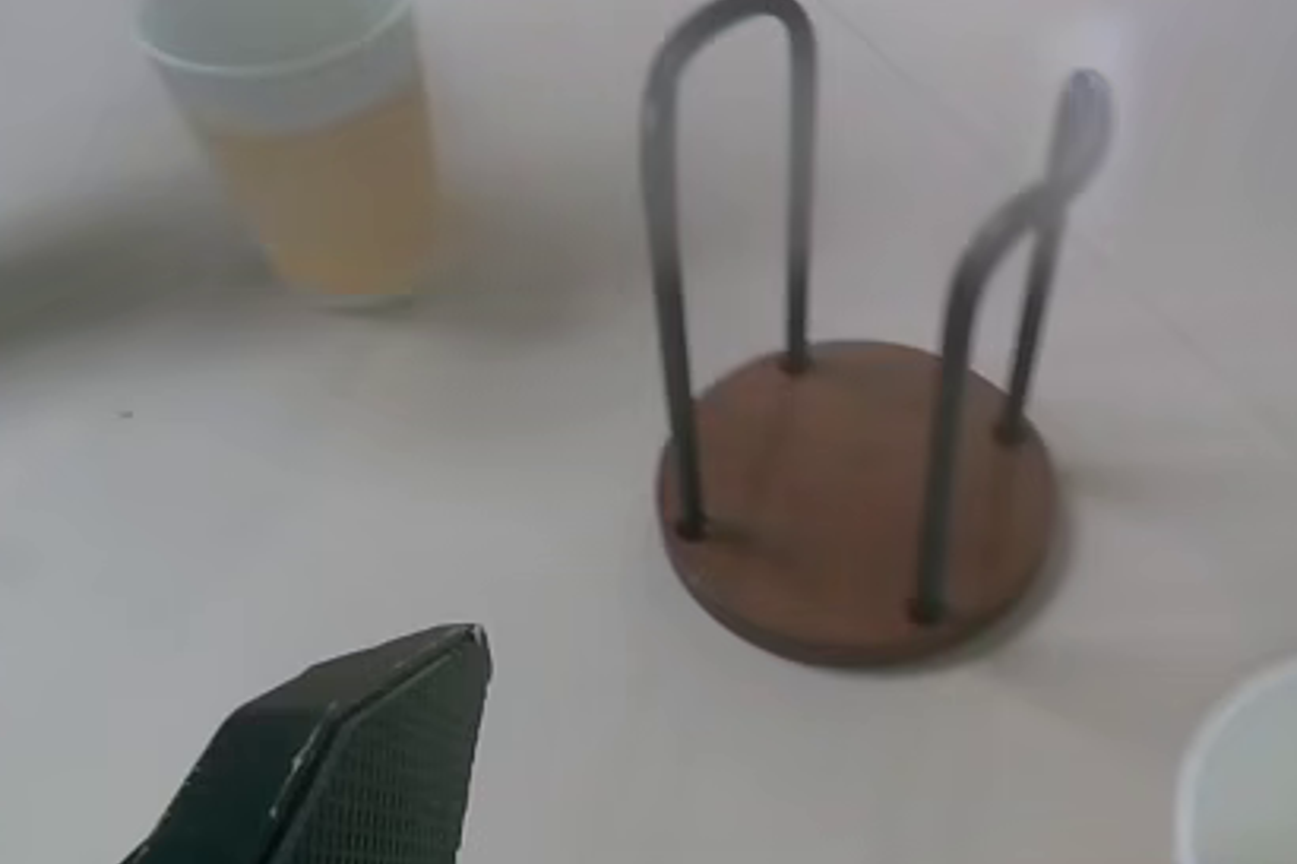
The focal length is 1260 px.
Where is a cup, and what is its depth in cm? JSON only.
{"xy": [343, 175], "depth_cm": 34.5}
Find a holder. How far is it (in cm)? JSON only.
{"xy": [855, 492], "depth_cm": 32.5}
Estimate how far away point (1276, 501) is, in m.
0.33
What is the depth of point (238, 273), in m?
0.38
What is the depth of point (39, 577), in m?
0.32
